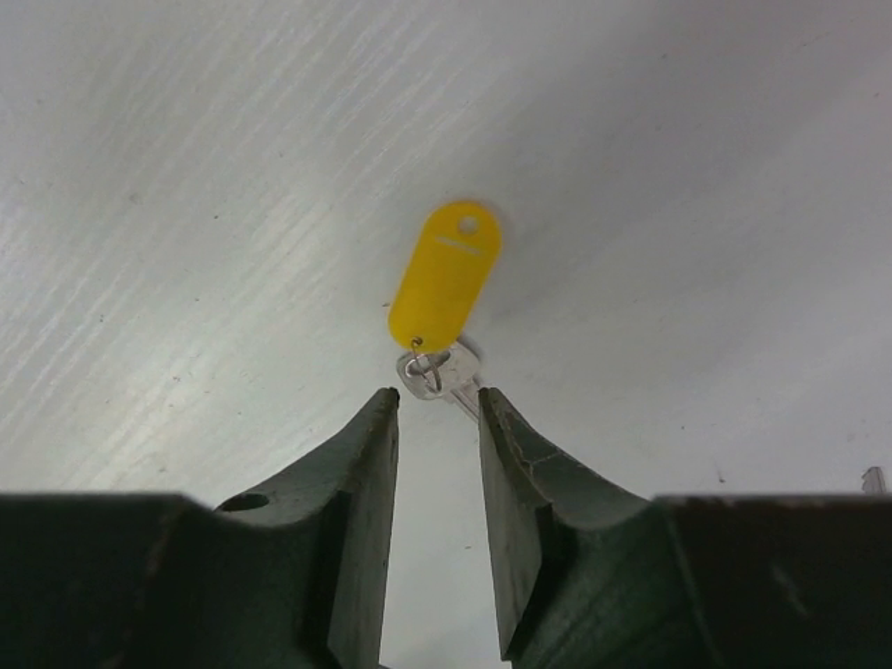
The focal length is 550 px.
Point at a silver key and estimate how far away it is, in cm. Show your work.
Pixel: (453, 365)
Edge pixels: (401, 379), (478, 382)
Apparent size = sqrt((478 - 401)**2 + (382 - 379)**2) = 77 px
Physical size ~ 2.5 cm
Depth = focal length * physical size / apparent size = 550 * 2.5 / 77 = 17.9 cm
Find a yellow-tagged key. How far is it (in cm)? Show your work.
Pixel: (460, 243)
Edge pixels: (410, 262), (478, 291)
Apparent size = sqrt((478 - 410)**2 + (291 - 262)**2) = 74 px
Physical size ~ 2.1 cm
Depth = focal length * physical size / apparent size = 550 * 2.1 / 74 = 15.6 cm
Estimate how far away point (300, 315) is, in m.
0.159
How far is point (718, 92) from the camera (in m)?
0.131
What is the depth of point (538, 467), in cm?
9.0
